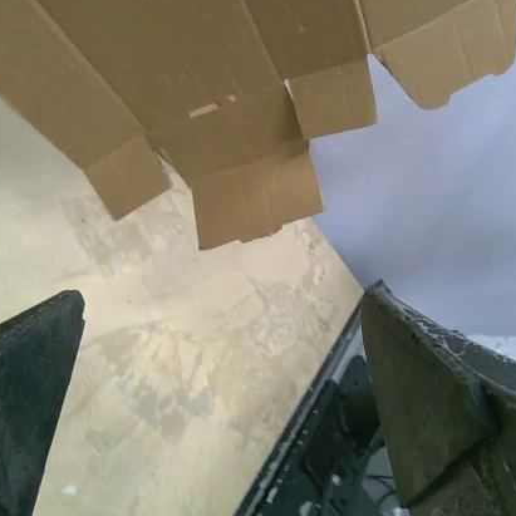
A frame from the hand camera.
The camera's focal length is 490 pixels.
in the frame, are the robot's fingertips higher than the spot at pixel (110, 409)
yes

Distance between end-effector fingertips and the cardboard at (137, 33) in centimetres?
15 centimetres

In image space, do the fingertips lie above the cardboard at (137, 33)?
no

